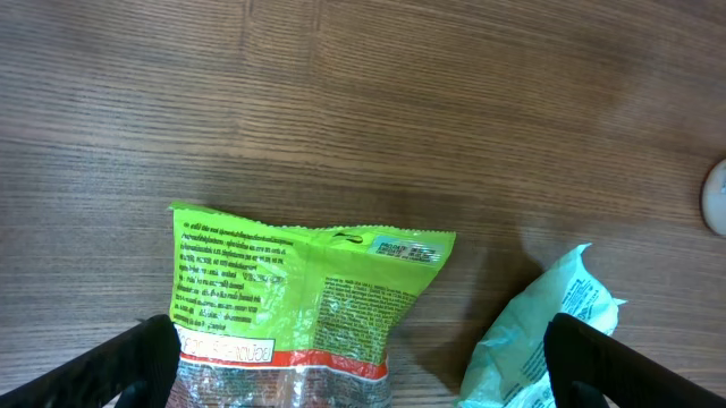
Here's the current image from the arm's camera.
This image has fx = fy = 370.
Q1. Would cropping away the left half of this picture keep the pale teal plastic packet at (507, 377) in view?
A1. Yes

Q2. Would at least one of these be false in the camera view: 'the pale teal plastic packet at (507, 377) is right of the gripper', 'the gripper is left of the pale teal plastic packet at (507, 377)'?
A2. No

